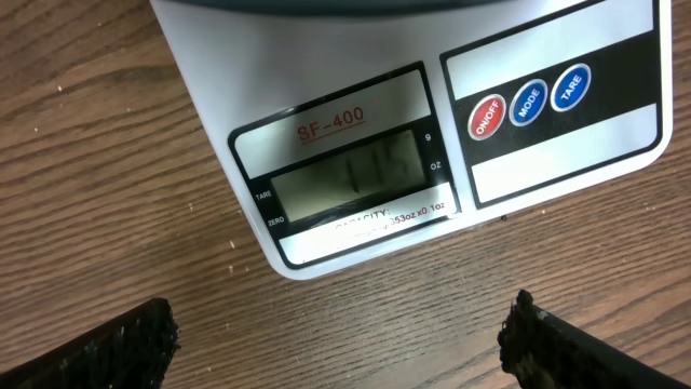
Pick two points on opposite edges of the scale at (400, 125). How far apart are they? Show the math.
Real size ≈ 15.8 cm
Opposite edges: (209, 139), (668, 139)
Size in the image = 668 - 209 = 459 px
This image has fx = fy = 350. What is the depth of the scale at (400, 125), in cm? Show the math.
Depth = focal length × real size / size in the image = 350 × 15.8 / 459 = 12.0 cm
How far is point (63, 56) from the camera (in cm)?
13.0
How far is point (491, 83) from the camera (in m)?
0.113
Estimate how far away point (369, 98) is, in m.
0.113
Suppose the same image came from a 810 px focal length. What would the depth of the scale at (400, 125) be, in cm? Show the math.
Depth = focal length × real size / size in the image = 810 × 15.8 / 459 = 27.9 cm
